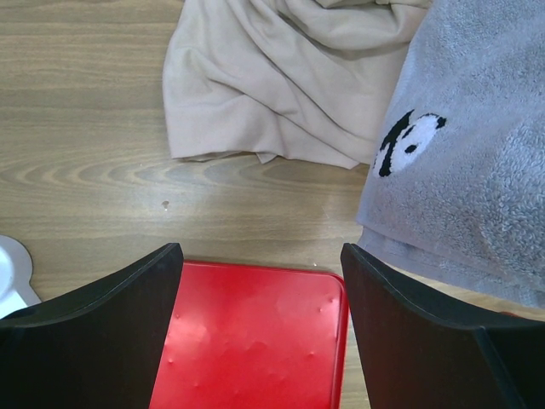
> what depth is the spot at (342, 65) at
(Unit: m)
0.312 metres or so.
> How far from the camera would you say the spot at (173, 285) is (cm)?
Roughly 13.8 centimetres from the viewpoint.
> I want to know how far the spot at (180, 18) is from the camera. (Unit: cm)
It's 30.2 centimetres away.
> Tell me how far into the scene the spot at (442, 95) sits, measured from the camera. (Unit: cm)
That's 19.4 centimetres.
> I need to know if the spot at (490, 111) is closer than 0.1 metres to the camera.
no
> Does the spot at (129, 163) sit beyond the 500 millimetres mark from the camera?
no
